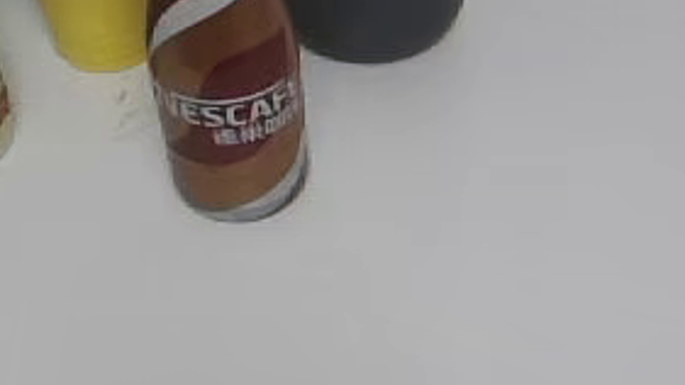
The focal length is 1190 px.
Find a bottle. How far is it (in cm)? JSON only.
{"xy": [225, 45], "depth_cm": 41.4}
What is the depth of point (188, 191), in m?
0.468
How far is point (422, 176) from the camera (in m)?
0.491
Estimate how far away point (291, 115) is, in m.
0.448
